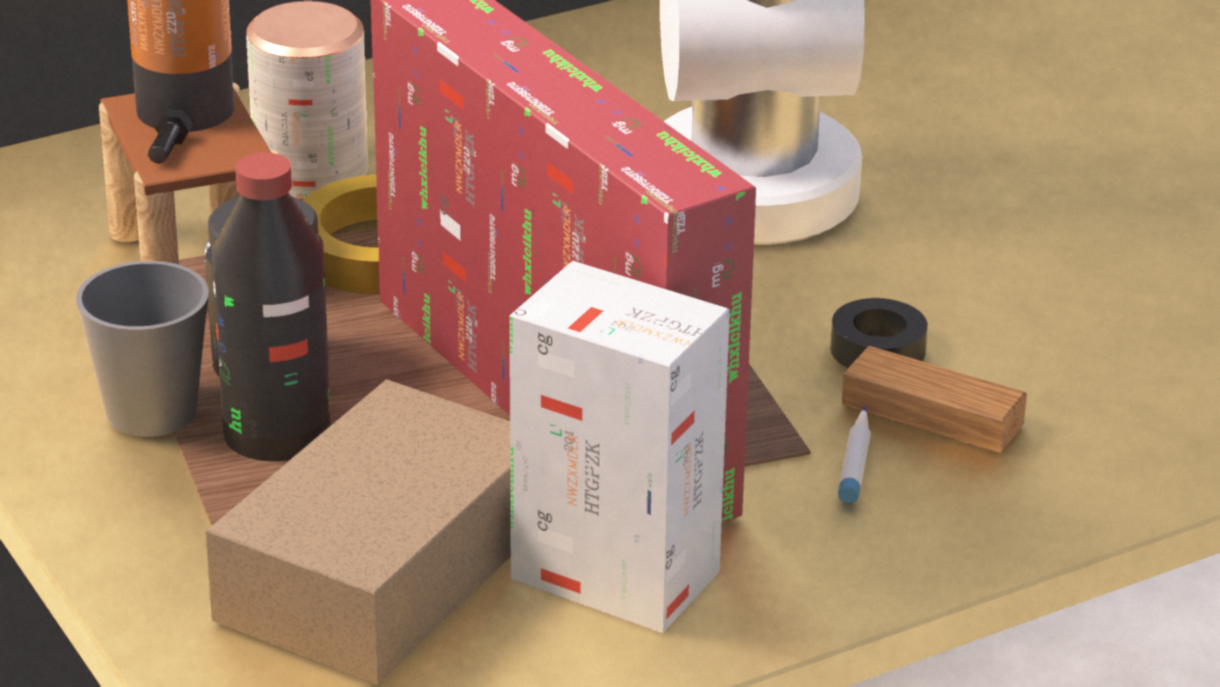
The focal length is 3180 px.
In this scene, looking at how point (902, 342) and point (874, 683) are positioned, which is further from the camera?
point (874, 683)

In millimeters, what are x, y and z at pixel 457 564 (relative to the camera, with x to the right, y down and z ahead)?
(-80, 116, 1668)

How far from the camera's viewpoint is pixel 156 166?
189.4cm

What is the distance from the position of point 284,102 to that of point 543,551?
450mm

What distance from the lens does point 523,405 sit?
1.64 m

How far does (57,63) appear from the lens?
2.25 meters

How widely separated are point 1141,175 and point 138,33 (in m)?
0.66

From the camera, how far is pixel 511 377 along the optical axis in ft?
5.38

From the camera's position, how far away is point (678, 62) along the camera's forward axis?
1.95 m

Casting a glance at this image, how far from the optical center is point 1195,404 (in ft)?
6.11

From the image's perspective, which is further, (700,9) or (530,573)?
(700,9)

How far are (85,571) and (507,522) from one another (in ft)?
0.75

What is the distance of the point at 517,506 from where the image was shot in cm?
168.0

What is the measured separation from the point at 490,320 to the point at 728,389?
182mm

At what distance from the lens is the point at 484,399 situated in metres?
1.85

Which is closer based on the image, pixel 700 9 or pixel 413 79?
pixel 413 79

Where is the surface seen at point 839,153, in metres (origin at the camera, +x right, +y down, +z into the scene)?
(0.147, -0.122, 2.040)
